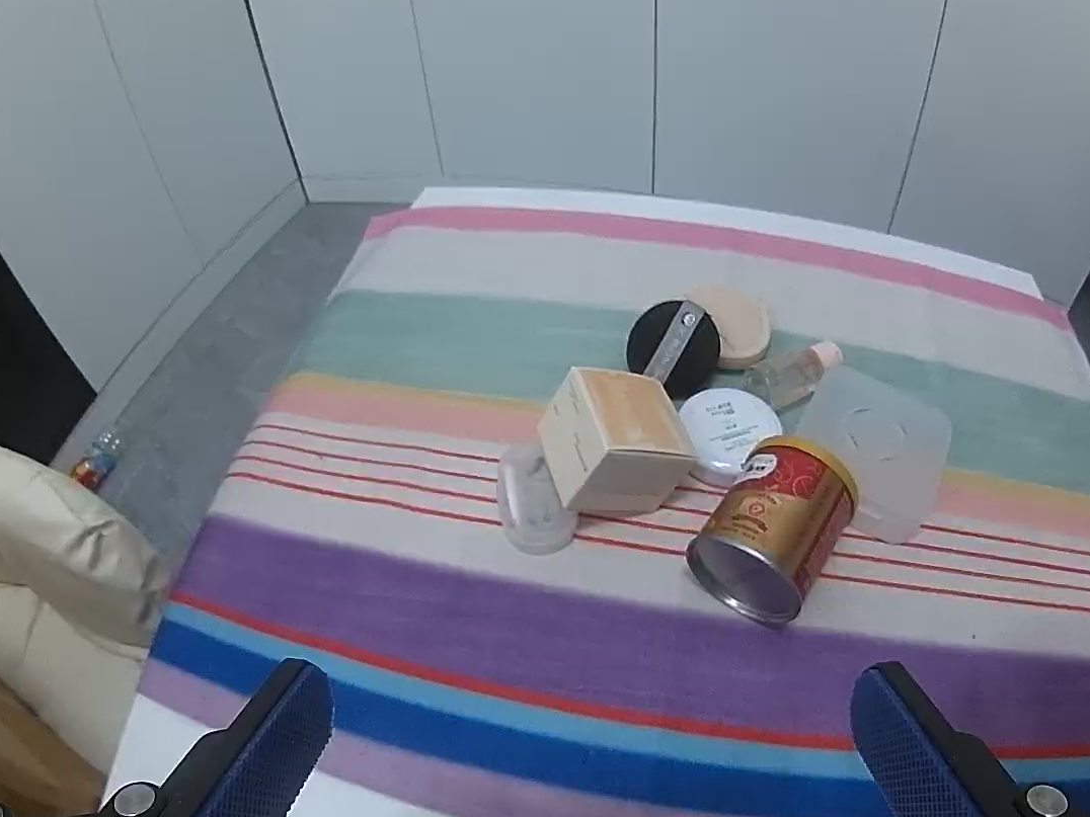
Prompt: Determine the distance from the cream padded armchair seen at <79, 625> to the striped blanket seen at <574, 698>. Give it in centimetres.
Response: 33.7 cm

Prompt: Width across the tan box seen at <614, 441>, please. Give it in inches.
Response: 2.5 in, roughly.

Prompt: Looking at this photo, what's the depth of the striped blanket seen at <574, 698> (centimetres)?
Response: Close to 25.4 cm.

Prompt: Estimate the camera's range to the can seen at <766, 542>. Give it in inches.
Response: Maybe 9.1 in.

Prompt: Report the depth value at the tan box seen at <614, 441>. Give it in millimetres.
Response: Somewhere near 256 mm.

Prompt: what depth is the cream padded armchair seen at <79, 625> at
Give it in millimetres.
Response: Around 303 mm.

